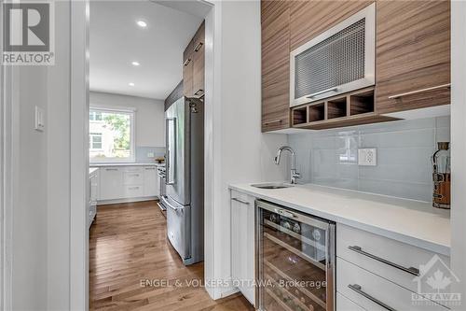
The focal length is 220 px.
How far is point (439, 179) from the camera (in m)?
1.054
